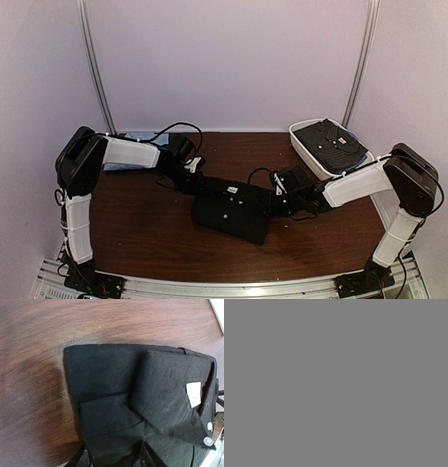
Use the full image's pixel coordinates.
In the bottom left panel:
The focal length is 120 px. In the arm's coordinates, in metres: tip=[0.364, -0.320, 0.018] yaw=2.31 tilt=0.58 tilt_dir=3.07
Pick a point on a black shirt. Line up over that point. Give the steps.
Black shirt: pixel (140, 390)
Going straight down, the gripper lands at: (114, 446)
Offset right in the image ≈ 0.023 m
Offset up in the image ≈ 0.049 m
Image right, in the arm's axes = (cos(yaw), sin(yaw)) = (cos(2.31), sin(2.31)) = (-0.674, 0.739)
Image up, in the arm's axes = (-sin(yaw), cos(yaw)) = (-0.739, -0.674)
Move = offset right · image right + offset up · image up = 0.023 · (-0.674, 0.739) + 0.049 · (-0.739, -0.674) = (-0.052, -0.016) m
Target = tip + move = (0.364, -0.320) + (-0.052, -0.016) = (0.312, -0.336) m
Length of the move = √((-0.052)² + (-0.016)²) = 0.054 m
Lined up already (within 0.02 m)? 0.054 ≥ 0.02, so no
